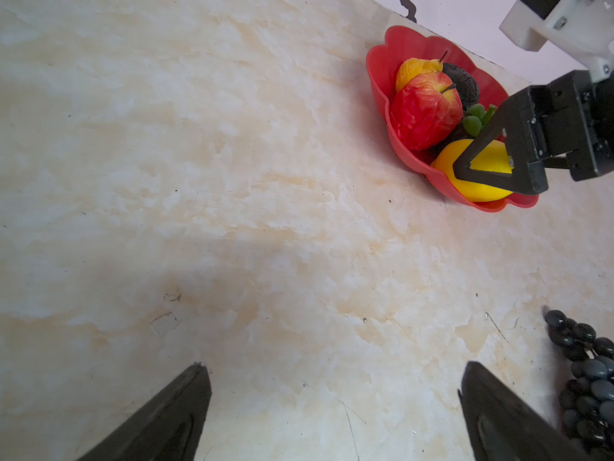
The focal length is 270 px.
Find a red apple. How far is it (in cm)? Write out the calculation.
Position in the image: (427, 112)
Edges: (409, 82), (442, 139)
Apparent size = sqrt((442 - 409)**2 + (139 - 82)**2) = 66 px
True size ~ 6.6 cm
Depth = focal length * true size / apparent size = 270 * 6.6 / 66 = 27.0 cm
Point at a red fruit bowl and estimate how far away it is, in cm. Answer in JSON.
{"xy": [406, 44], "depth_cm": 33.4}
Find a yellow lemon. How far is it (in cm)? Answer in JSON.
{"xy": [491, 160], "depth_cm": 24.5}
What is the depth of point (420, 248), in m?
0.274
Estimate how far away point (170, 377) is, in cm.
15.8
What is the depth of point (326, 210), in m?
0.246
